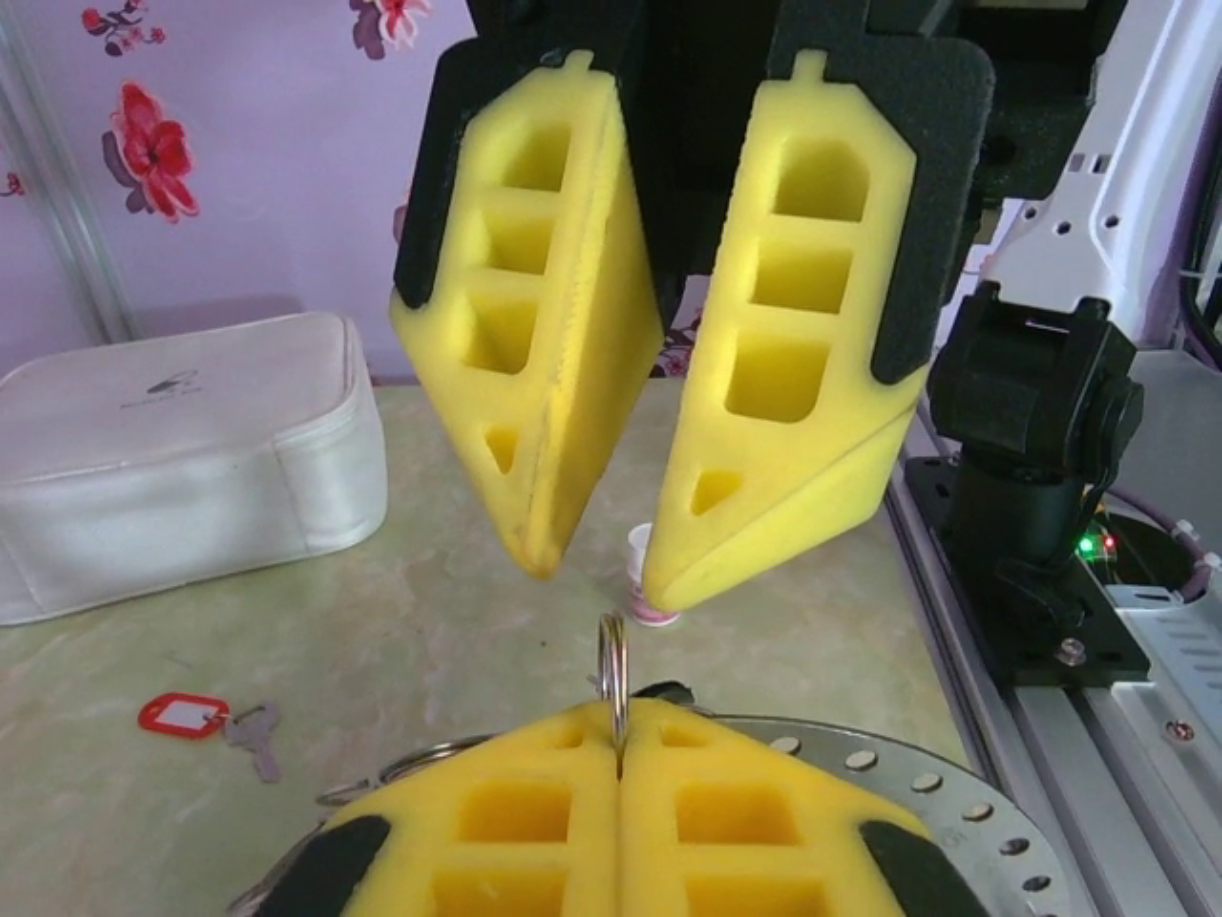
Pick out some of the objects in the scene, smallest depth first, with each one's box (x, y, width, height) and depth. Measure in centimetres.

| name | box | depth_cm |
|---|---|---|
| silver key | [221, 703, 60, 80] | 36.2 |
| red key tag | [137, 692, 92, 47] | 37.3 |
| white leather case | [0, 313, 388, 312] | 42.7 |

